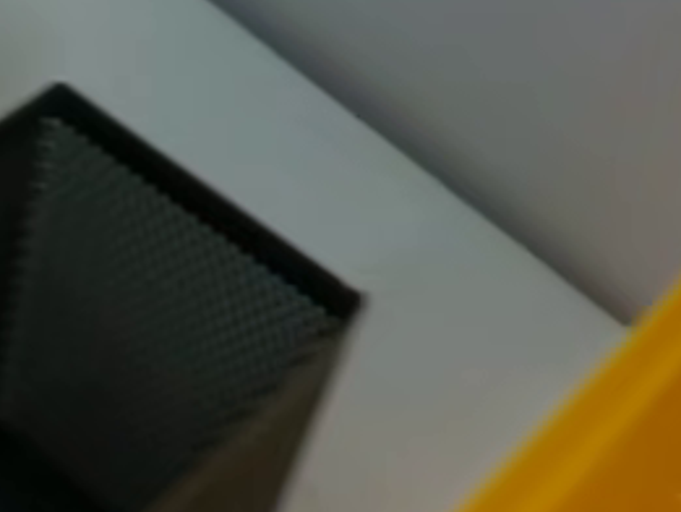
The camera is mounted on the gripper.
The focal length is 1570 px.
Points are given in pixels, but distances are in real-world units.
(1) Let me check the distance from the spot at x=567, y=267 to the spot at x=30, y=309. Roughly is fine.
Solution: 17 cm.
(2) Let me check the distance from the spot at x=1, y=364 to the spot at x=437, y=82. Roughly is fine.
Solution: 16 cm.
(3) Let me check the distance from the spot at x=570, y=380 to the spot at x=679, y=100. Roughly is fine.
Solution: 8 cm.
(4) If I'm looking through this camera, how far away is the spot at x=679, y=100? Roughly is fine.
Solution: 40 cm.
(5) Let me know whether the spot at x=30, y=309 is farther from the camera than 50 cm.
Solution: No.
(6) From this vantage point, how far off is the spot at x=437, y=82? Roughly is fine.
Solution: 45 cm.
